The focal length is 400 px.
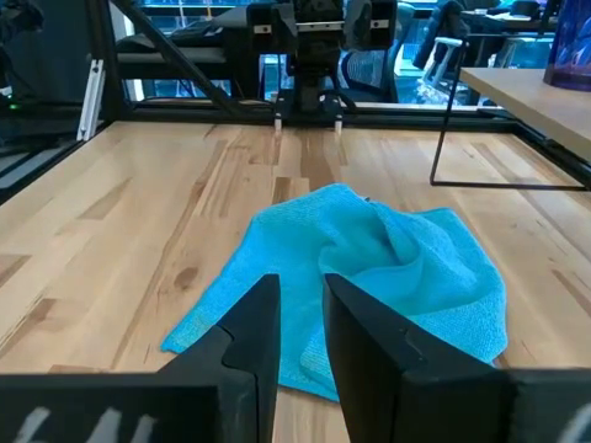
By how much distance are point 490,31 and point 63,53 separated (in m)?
2.35

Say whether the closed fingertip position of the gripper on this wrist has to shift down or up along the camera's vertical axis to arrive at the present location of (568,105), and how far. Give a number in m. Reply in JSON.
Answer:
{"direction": "up", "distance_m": 0.110}

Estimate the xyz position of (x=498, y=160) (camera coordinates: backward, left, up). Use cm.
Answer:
(-61.4, -30.1, 9.1)

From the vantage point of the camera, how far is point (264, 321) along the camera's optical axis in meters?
0.07

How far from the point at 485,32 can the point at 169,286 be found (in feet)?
8.77

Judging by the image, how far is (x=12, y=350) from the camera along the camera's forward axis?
267 millimetres

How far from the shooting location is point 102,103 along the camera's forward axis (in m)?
0.70

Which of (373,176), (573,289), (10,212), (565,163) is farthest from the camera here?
(565,163)

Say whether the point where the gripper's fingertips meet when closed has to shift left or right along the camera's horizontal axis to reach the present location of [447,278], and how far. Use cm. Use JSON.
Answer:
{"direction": "right", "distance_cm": 11.3}

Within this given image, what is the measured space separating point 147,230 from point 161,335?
5.97 inches

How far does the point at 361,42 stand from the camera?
51.8cm

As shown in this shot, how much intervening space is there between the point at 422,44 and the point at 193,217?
134.20 inches

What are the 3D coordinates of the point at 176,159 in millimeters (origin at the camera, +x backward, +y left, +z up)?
(-576, 175, 92)

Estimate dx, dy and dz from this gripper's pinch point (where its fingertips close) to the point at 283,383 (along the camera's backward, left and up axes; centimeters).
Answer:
(-14.9, 1.1, -8.6)

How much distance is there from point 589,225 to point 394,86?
2.31 meters

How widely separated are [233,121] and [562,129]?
54.6cm

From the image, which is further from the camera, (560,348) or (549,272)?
(549,272)

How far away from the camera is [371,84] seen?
2718mm

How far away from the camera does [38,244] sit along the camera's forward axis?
14.84 inches

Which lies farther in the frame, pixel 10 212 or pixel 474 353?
pixel 10 212

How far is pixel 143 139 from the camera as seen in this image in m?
0.64

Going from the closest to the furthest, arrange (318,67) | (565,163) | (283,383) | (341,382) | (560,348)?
(341,382)
(283,383)
(560,348)
(565,163)
(318,67)

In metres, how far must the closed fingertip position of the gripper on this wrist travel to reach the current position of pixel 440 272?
0.23

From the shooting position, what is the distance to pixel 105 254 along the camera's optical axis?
0.37m

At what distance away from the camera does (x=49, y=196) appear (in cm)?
46.1

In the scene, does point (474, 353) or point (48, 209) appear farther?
point (48, 209)

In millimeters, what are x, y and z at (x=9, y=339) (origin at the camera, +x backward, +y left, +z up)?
(-275, 209, -86)
